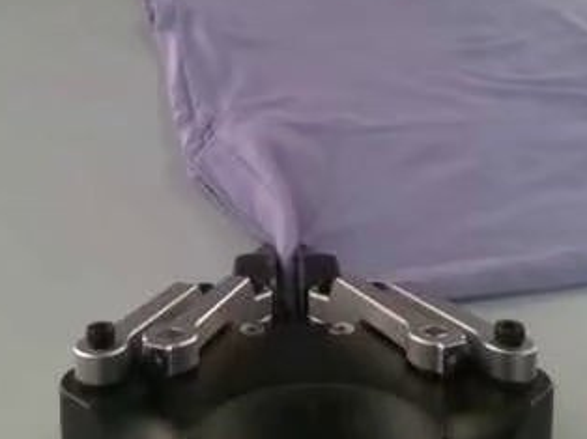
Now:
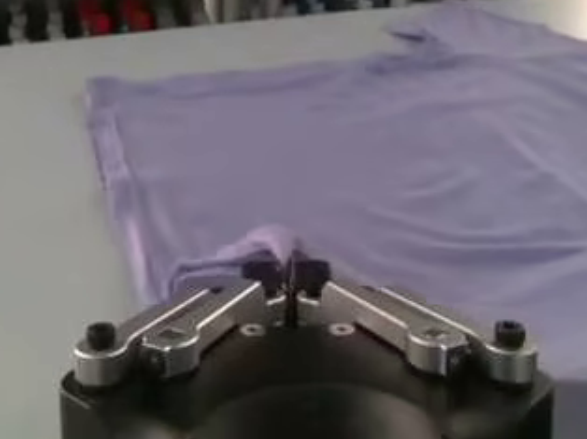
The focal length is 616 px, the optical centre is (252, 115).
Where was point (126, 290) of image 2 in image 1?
[206, 194]
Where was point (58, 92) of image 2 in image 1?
out of view
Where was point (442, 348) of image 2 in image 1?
on the gripper
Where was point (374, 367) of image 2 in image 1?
on the gripper
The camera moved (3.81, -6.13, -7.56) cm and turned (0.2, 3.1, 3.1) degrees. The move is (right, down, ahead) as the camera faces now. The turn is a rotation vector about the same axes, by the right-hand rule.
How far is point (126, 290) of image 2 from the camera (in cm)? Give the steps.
Match in image 1: (206, 194)
Lens distortion: small
With the camera's turn undone = (206, 194) rotated by (-0.2, -3.1, -3.1) degrees = (177, 200)
Shift in y = 200 - 290 = -90 px
Pixels from centre = 200 - 115 = 85 px
Depth = (focal length × move down - pixels from centre × move ahead) / shift = (616 × (-6.13) - 85 × (-7.56)) / (-90) = (-3776.08 - (-642.6)) / (-90) = -3133.48 / (-90) = 34.8 cm
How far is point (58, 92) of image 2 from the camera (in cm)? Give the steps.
Match in image 1: out of view, so can't triangulate
Depth ≈ 53.7 cm
